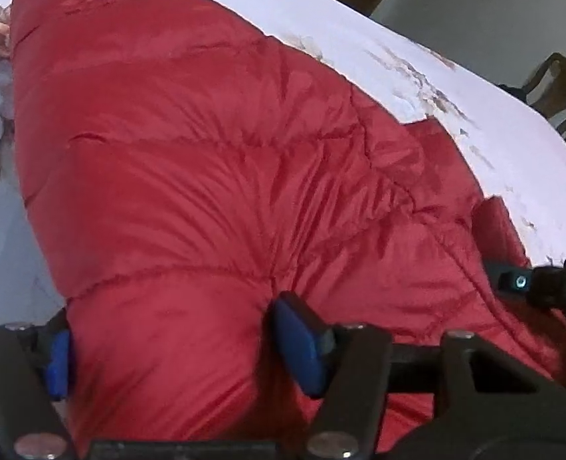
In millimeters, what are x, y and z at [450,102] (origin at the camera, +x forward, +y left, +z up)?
(627, -231, 166)

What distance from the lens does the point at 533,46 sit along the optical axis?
2.379 metres

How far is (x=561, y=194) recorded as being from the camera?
2.358ft

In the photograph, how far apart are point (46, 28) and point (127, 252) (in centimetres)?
10.4

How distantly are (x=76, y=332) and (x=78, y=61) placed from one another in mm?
95

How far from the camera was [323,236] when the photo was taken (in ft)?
0.568

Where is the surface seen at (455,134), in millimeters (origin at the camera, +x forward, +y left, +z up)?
(545, -204, 106)

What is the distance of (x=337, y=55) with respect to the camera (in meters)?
0.473

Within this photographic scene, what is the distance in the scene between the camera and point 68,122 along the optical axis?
0.435 ft

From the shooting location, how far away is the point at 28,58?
151 millimetres

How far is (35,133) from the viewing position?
0.134 metres

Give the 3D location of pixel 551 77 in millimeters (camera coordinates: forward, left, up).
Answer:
(2234, -1453, 745)

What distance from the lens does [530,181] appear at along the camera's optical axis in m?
0.641

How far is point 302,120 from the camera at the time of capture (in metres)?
0.191
